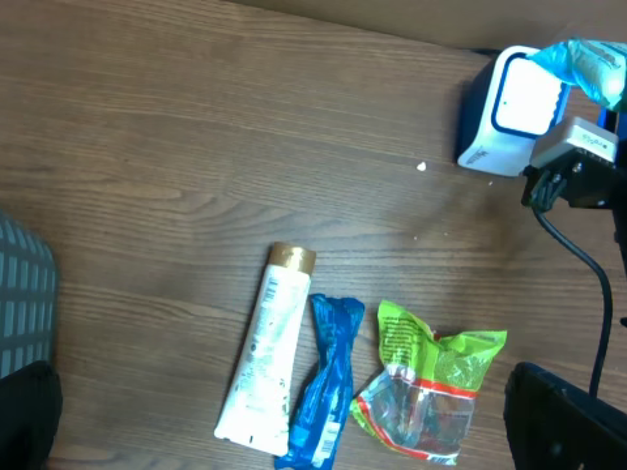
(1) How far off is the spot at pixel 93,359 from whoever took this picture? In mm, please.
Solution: 429 mm.
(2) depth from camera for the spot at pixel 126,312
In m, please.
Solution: 0.443 m.
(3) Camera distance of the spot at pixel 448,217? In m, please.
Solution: 0.526 m.
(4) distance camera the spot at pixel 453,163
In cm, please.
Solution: 53.9 cm.
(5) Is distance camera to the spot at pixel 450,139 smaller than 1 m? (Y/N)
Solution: Y.
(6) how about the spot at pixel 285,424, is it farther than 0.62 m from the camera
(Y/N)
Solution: N.
